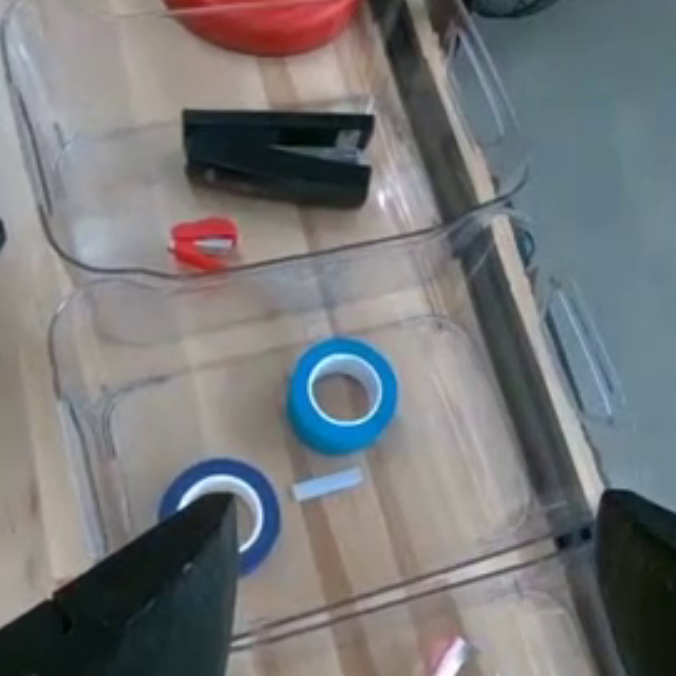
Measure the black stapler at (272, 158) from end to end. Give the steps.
True size ~ 10.9 cm
Opposite edges: (187, 157), (361, 161)
Apparent size = sqrt((361 - 187)**2 + (161 - 157)**2) = 174 px
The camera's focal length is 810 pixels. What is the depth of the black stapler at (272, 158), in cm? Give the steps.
Depth = focal length * true size / apparent size = 810 * 10.9 / 174 = 50.7 cm
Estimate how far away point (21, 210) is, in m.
0.484
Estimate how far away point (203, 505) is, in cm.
10.1
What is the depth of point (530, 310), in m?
0.504
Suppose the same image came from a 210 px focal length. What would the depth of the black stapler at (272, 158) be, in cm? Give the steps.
Depth = focal length * true size / apparent size = 210 * 10.9 / 174 = 13.2 cm
